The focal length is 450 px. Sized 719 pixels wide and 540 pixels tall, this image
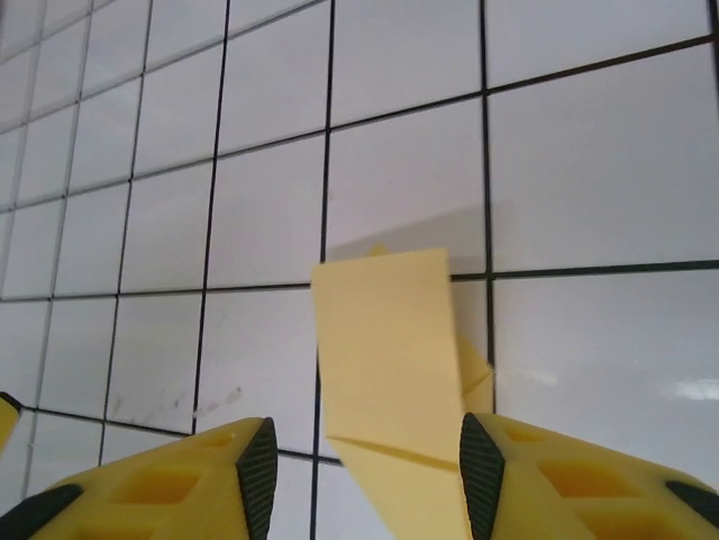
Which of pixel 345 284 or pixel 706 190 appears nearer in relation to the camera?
pixel 706 190

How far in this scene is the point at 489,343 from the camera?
0.713 ft

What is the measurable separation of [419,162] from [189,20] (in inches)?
10.49

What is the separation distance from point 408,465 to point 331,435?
0.047m

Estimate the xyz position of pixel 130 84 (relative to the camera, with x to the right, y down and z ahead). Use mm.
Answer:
(-209, -174, 403)

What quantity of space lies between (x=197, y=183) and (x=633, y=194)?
0.939 ft

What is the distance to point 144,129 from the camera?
382 millimetres

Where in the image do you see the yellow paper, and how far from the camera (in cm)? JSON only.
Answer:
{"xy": [388, 350], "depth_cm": 23.3}

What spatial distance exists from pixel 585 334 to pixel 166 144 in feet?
1.104

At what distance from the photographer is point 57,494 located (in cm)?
6.3

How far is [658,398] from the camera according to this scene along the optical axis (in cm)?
18.1

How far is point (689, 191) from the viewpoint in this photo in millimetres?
187

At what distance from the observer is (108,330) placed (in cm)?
36.3

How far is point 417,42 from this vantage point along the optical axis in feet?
0.862

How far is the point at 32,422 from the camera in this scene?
0.396m

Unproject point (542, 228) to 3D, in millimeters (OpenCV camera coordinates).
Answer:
(88, -22, 214)

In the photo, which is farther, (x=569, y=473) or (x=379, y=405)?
(x=379, y=405)

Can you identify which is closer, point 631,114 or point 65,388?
point 631,114
